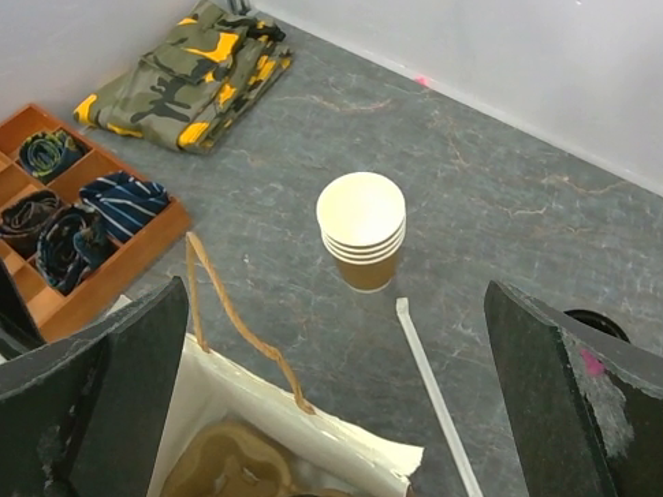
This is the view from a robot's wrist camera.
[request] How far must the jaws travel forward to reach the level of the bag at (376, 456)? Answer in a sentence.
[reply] Looking down the gripper's axis, the fingertips are behind the bag at (376, 456) by 0.008 meters.
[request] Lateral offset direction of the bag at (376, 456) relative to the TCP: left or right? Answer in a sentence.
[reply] To reach the bag at (376, 456), the hand has to go right.
